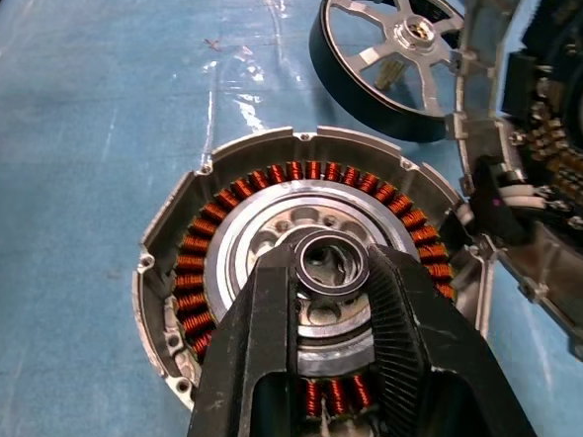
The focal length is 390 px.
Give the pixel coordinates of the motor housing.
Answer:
[221, 239]

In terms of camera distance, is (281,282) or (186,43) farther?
(186,43)

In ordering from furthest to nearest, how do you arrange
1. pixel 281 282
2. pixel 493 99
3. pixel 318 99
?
pixel 318 99 → pixel 493 99 → pixel 281 282

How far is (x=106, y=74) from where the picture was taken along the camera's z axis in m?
0.193

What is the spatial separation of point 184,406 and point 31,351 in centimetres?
5.4

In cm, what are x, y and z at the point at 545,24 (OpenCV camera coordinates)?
(5.6, -4.3, 8.6)

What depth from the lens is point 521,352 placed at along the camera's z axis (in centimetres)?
12.6

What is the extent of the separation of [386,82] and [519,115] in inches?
3.54

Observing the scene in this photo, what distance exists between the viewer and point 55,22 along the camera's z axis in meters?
0.216

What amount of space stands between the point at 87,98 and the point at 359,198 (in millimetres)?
143

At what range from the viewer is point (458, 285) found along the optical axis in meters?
0.112

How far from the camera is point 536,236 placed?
3.57 inches

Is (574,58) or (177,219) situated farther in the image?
(177,219)

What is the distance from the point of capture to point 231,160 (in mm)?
126

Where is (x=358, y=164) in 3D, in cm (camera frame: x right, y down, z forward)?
(2.3, -1.8, 13.2)

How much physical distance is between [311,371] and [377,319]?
0.063 ft

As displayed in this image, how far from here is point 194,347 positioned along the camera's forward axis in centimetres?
9.8

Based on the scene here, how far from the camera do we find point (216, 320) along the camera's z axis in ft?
0.331
